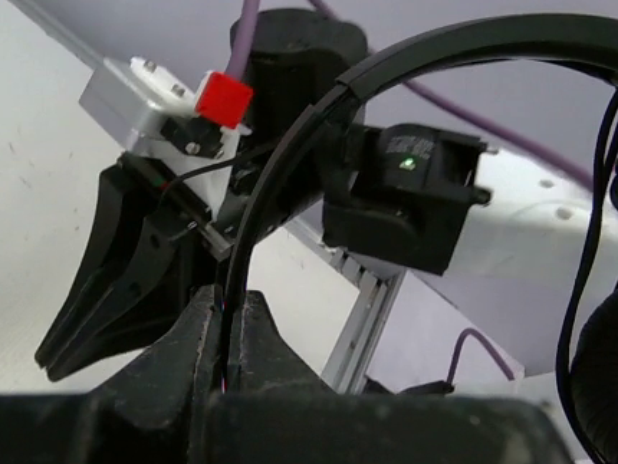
I want to know how far the spot at (224, 187) is from the headphones at (495, 38).
19.3 cm

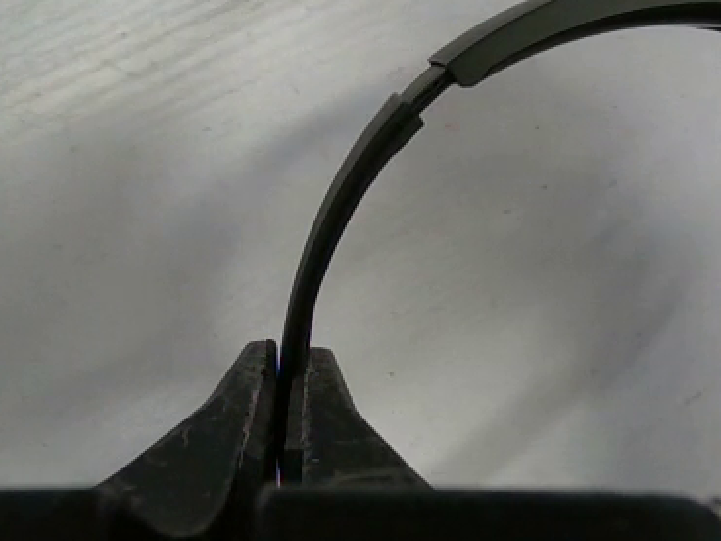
I want to know how far the spot at (192, 55) is from the spot at (545, 463).
16.5 cm

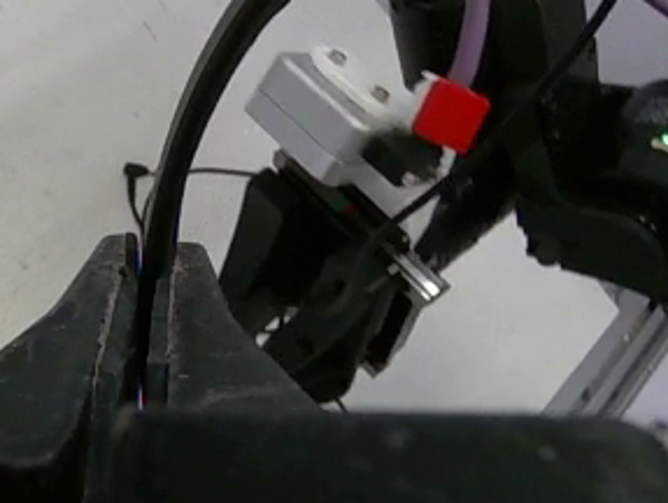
I want to know how far the spot at (338, 171) is from the spot at (664, 296).
14.7 cm

